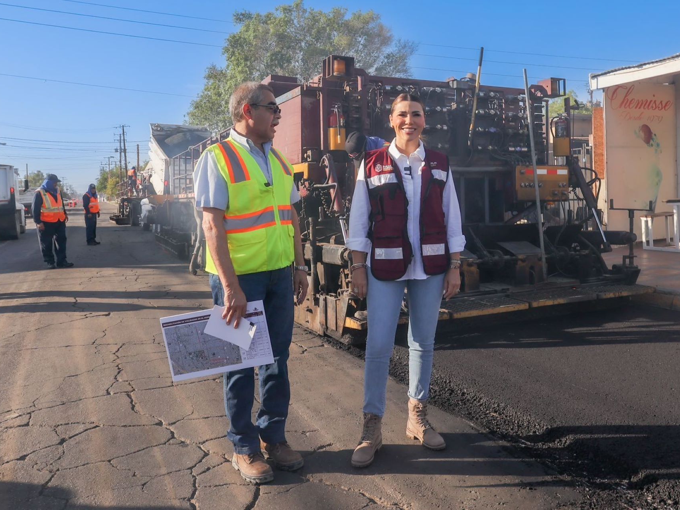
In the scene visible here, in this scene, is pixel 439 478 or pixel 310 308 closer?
pixel 439 478

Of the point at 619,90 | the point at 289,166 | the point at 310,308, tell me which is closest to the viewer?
the point at 289,166

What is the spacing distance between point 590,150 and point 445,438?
1235 centimetres

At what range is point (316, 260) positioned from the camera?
6018 mm

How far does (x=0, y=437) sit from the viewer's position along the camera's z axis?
3.59 meters

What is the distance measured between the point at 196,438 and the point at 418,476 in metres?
1.31

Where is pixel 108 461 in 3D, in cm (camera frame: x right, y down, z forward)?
(-121, 108, 324)

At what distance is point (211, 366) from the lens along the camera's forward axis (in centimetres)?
295

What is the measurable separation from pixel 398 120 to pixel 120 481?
231 centimetres

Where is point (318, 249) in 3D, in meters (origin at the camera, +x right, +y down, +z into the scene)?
(-0.21, -0.05, 6.06)

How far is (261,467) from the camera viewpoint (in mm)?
3010

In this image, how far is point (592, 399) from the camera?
4034 mm

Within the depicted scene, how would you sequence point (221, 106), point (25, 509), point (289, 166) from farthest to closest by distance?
point (221, 106), point (289, 166), point (25, 509)

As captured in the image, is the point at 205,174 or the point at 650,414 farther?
the point at 650,414

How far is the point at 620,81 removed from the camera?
37.3 ft

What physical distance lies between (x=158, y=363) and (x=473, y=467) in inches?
116

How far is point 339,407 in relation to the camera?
402cm

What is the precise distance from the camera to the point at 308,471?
3121mm

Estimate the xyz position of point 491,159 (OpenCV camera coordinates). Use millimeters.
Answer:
(1795, -1132, 7299)

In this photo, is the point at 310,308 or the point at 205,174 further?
the point at 310,308

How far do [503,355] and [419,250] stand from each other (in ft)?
7.37

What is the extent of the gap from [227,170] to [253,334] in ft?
2.59

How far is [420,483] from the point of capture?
2.95 metres
